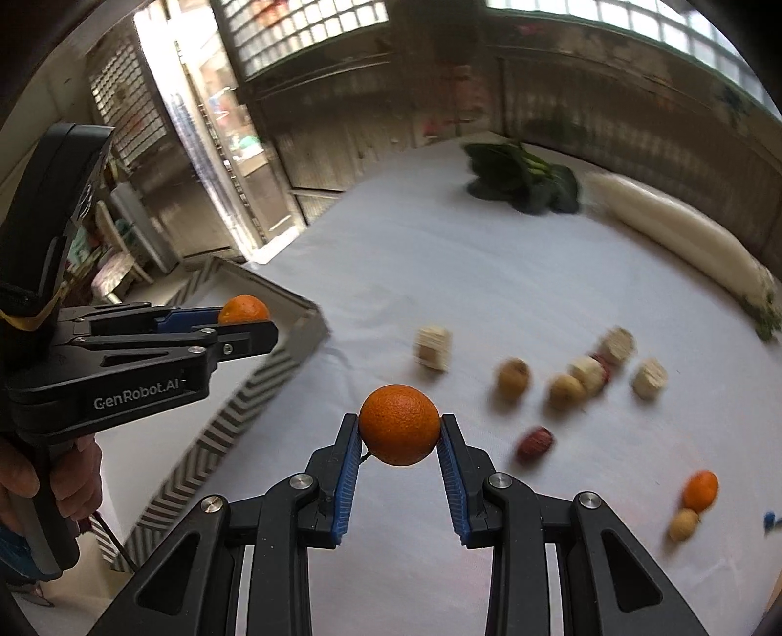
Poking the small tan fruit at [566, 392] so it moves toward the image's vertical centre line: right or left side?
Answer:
right
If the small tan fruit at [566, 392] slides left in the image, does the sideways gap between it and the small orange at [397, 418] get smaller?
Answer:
yes
